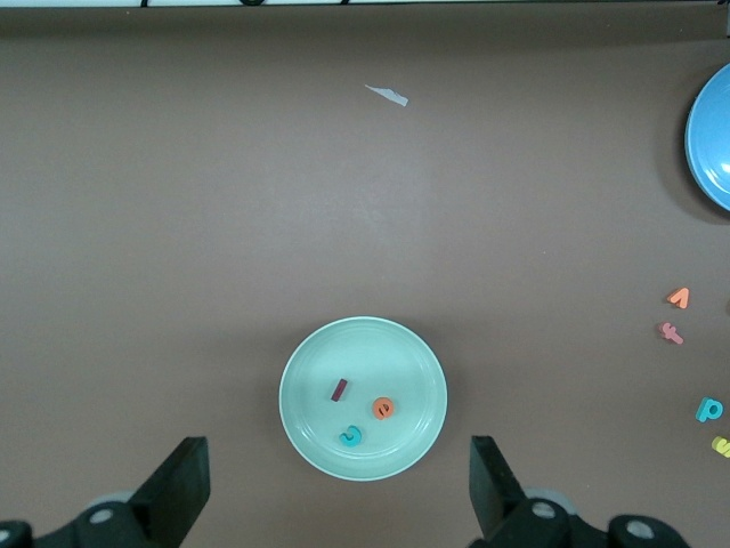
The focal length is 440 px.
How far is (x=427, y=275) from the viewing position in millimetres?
538

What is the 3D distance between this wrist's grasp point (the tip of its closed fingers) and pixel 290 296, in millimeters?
381

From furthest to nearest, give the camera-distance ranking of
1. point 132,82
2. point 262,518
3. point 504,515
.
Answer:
point 262,518, point 132,82, point 504,515

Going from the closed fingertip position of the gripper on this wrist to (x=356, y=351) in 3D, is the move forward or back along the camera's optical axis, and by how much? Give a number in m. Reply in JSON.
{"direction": "forward", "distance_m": 0.369}

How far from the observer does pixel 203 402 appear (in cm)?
53.6

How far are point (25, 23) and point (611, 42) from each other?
68.8 cm

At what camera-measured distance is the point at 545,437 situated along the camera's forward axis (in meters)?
0.553

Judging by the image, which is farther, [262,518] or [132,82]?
[262,518]

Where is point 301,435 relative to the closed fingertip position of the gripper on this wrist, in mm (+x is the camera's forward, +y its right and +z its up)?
(361, -69, -124)

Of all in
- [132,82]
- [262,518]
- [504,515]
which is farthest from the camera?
[262,518]

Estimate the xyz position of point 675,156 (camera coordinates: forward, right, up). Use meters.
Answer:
(0.540, 0.379, 0.150)

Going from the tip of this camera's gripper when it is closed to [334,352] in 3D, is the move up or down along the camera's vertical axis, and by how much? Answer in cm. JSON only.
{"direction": "down", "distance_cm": 2.6}

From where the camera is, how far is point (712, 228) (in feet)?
1.792

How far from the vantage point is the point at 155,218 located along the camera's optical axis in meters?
0.522

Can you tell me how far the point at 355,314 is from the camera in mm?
537

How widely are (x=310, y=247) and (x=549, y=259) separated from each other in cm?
29.2

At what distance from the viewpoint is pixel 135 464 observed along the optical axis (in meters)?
0.537

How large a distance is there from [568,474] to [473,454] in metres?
0.506

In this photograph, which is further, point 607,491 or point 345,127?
point 607,491

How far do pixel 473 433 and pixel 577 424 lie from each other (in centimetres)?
13.3

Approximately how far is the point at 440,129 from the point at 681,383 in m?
0.440

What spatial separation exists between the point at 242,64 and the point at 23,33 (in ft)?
0.821

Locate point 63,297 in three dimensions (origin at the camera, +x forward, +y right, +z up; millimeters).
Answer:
(523, -365, -22)

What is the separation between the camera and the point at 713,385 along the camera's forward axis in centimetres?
55.7

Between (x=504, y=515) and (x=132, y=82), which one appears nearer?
(x=504, y=515)

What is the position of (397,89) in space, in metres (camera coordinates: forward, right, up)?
(0.524, 0.034, 0.225)

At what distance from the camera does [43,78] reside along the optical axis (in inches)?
20.06
